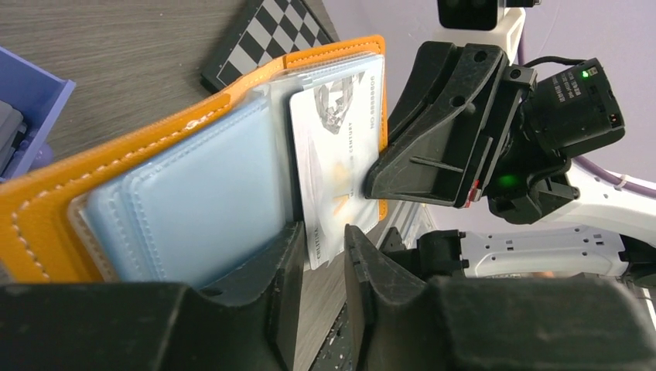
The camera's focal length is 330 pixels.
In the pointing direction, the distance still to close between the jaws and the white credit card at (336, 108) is three centimetres.
